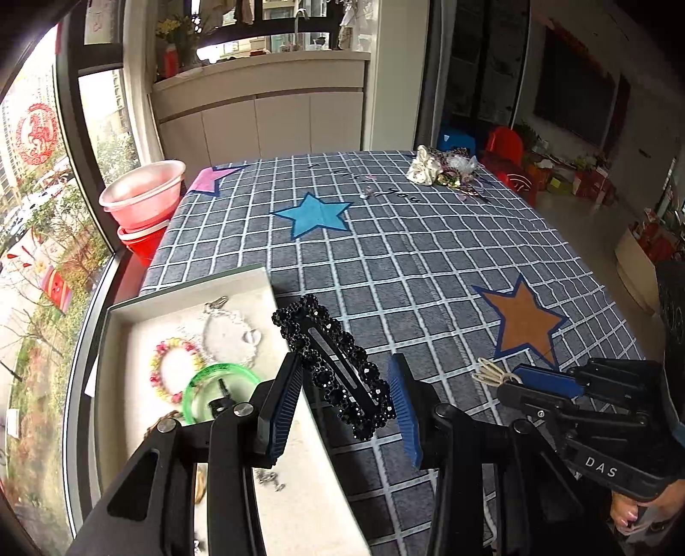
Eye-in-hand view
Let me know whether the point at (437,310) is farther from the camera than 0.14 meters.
Yes
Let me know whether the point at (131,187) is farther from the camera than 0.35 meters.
Yes
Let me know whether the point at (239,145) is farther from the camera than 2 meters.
No
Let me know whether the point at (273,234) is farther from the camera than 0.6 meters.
No
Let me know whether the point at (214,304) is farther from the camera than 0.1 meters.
Yes
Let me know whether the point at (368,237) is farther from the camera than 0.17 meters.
Yes
